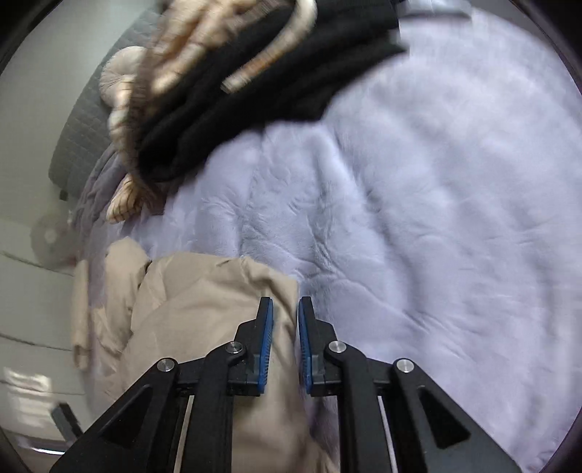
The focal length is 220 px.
Is the spot at x=388, y=187 nearer than 2 inches to the camera or not? No
How far does the camera sit from the spot at x=325, y=393? Use inches. Number only. 2.4
Tell me the distance between the spot at x=426, y=278 and the spot at x=186, y=71. Use inches. Number only. 11.5
Please tell me the depth of the spot at x=271, y=405 as seen from the camera. Use inches. Number only. 3.0
Between the spot at x=431, y=343 and the spot at x=271, y=405, how far is it? Use inches. Number only. 3.0
How far off is the spot at x=271, y=405 from whoever took this picture? Use inches. Number only. 3.0
